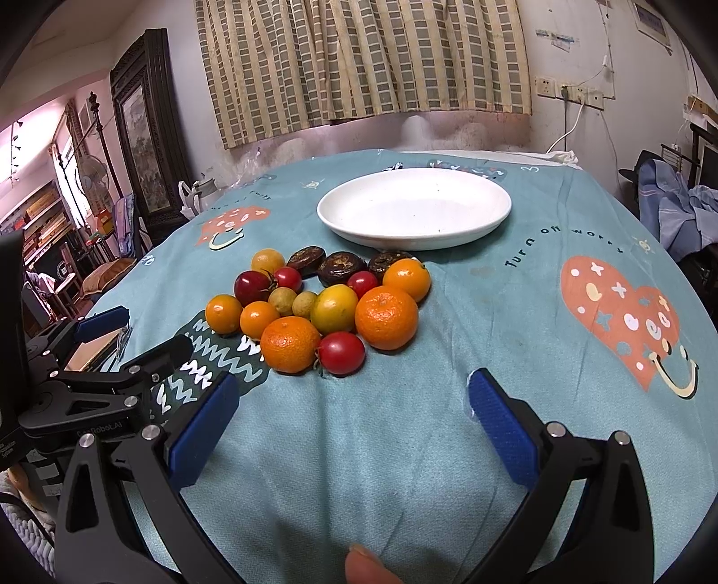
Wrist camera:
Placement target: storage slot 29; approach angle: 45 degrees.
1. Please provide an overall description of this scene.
A group of colourful round produce items and a plate rest on a cloth-covered surface in an indoor room. Black gripper parts with blue pads are visible in the foreground. Curtains hang on the far wall, and furniture and clothing can be seen towards the sides.
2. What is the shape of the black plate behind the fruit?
The plate behind the fruit is white rather than black, and it appears round or oval.
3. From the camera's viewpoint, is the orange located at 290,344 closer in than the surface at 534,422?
No
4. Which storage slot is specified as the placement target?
Storage slot 29.
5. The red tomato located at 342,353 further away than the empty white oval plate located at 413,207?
No
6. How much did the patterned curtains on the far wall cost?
The price of the curtains cannot be determined from the photo.
